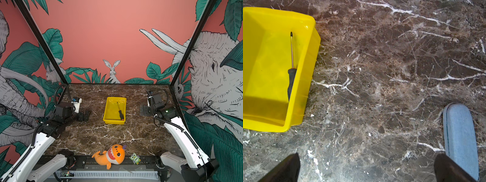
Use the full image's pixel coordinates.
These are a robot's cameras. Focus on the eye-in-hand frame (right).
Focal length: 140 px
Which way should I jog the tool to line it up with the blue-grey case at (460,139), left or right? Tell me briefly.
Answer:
Looks like right.
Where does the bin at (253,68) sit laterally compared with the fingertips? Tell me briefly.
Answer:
Just about 28.7 centimetres to the left.
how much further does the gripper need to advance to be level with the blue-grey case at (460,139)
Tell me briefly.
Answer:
The blue-grey case at (460,139): 14.6 centimetres.
